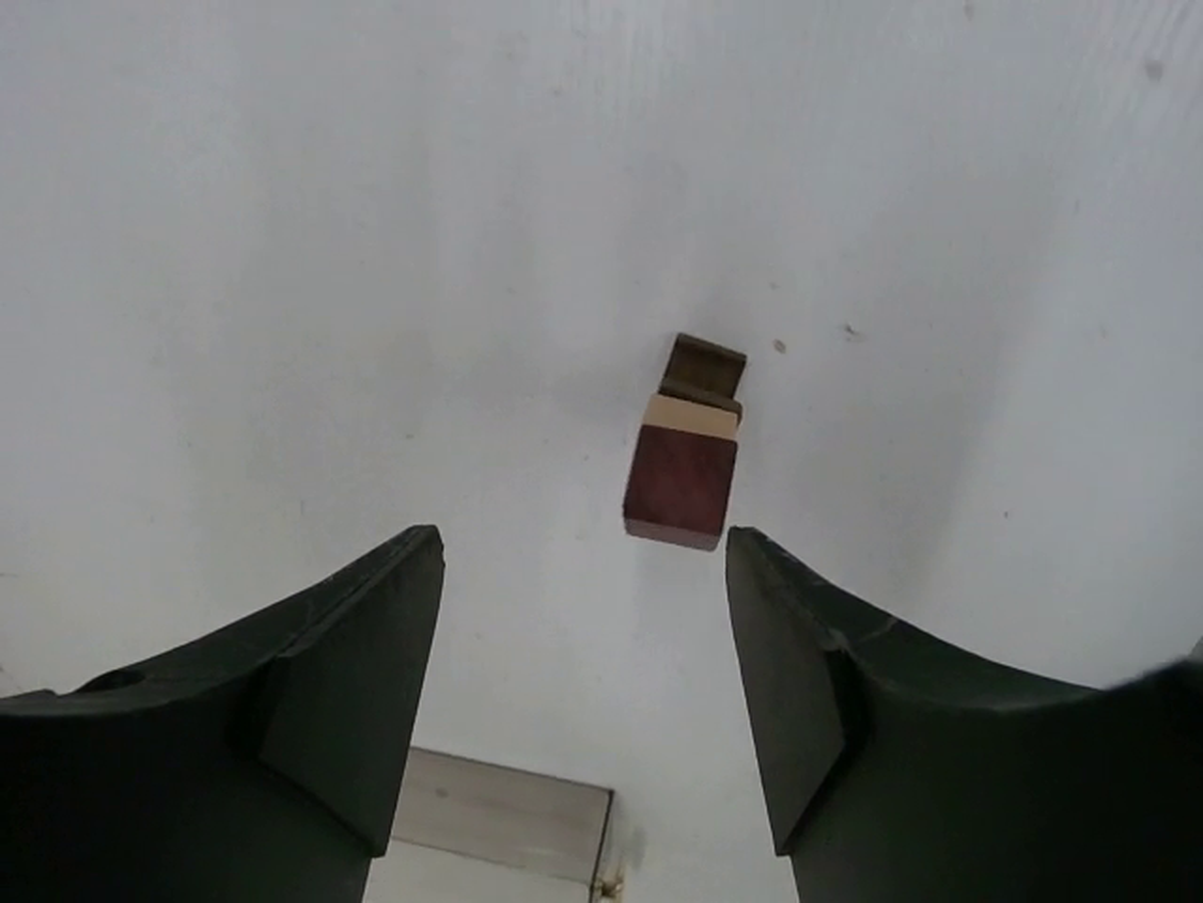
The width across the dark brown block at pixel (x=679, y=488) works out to 3.0 cm.
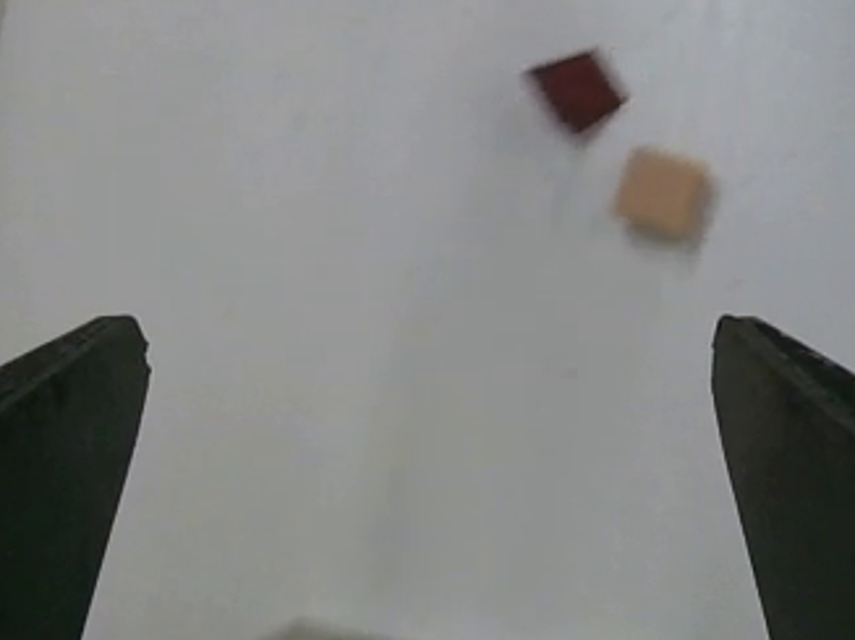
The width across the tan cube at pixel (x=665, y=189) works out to 3.4 cm.
